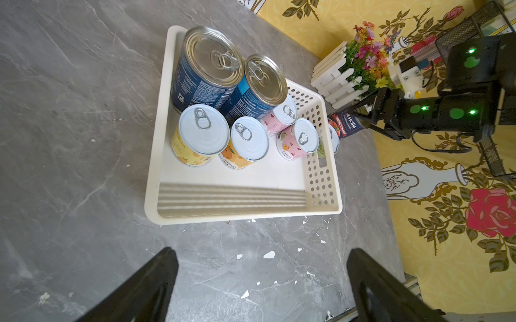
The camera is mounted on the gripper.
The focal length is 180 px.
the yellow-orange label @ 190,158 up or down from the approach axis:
down
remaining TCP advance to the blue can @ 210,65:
0.203 meters
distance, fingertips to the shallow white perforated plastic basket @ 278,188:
0.297 meters
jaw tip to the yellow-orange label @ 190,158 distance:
0.205 meters
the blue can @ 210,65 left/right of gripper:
left
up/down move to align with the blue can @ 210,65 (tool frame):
0.081 meters up
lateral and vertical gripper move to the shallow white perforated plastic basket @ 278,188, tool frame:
0.042 meters right, 0.146 meters down
